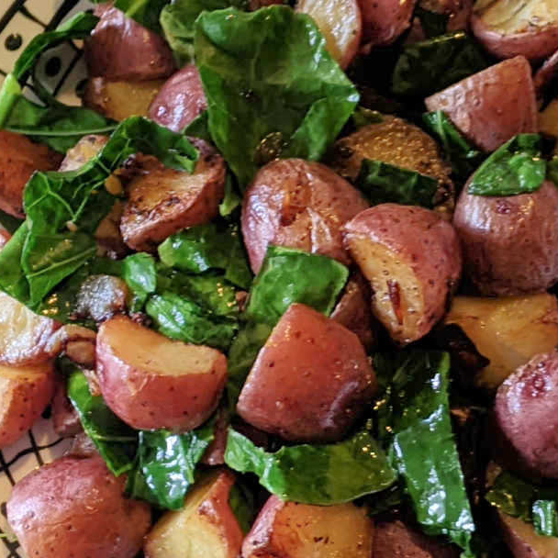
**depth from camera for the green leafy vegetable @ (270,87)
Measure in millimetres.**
~327 mm

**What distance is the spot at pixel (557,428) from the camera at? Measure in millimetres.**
~292 mm

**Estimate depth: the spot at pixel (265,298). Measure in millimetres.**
~309 mm

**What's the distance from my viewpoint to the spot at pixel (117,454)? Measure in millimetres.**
~320 mm

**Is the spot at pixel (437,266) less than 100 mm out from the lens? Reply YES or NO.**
NO

